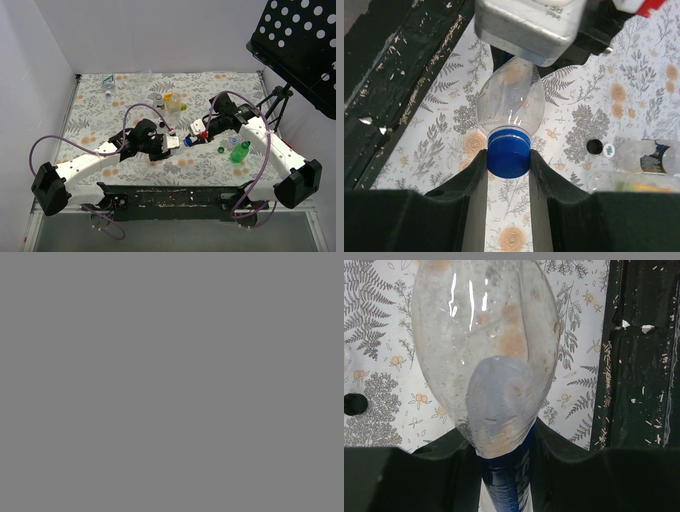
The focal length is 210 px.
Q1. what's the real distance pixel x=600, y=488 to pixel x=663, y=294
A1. About 310 millimeters.

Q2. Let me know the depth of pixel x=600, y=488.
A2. About 34 millimeters.

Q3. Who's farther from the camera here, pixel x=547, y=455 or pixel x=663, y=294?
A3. Pixel x=663, y=294.

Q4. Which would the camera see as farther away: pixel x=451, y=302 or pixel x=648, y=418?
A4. Pixel x=648, y=418.

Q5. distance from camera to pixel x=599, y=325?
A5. About 257 millimeters.

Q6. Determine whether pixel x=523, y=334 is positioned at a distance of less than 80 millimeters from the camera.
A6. Yes.

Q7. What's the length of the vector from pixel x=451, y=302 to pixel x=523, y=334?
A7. About 24 millimeters.

